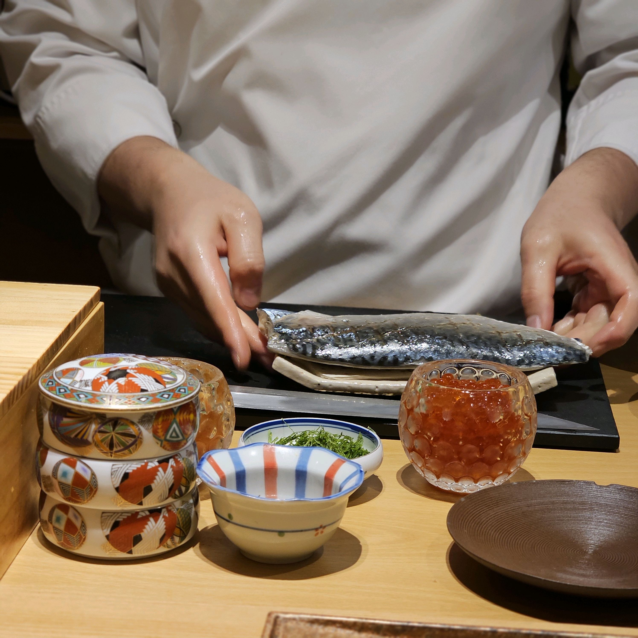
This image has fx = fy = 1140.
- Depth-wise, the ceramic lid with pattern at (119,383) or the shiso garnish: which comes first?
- The ceramic lid with pattern.
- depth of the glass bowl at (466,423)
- Approximately 76.5 cm.
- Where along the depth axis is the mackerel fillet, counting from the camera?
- Approximately 99.0 cm.
